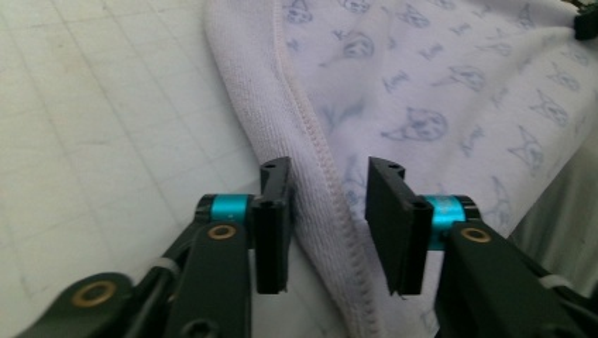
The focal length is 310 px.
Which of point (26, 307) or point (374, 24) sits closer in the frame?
point (26, 307)

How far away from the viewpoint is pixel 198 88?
0.443ft

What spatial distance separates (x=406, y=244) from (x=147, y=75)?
0.406 feet

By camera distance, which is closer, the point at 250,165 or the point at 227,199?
the point at 227,199

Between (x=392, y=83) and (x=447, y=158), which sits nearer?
(x=447, y=158)

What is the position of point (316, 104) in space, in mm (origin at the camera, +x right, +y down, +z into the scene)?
(7, -27, 130)

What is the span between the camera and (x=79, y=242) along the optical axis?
0.09 meters

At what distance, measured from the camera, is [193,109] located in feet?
0.42

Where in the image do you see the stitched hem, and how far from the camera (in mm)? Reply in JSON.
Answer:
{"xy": [319, 141], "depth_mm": 104}

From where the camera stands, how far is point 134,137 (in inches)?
4.47

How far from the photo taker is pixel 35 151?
10.1 cm

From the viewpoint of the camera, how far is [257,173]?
4.40 inches

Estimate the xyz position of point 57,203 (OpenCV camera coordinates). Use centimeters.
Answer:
(-7.5, 1.1, 9.4)

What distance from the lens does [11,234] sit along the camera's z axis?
0.284 feet

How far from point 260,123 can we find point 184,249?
54 millimetres

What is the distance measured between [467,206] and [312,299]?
5.2cm

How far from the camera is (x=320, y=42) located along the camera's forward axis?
6.47 inches

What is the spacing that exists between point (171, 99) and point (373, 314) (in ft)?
0.36
